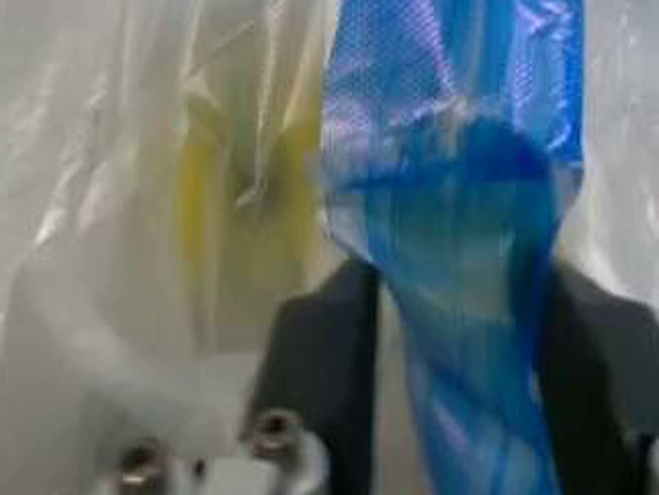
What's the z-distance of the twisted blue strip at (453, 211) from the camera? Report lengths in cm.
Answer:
11.4 centimeters
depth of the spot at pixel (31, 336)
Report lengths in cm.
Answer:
16.3 centimeters
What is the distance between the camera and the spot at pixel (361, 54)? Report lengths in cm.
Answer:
11.9 centimeters
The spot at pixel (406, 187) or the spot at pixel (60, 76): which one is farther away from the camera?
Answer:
the spot at pixel (60, 76)
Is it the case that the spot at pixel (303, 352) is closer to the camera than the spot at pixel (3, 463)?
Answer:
yes
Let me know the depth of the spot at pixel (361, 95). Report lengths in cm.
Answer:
11.9 centimeters
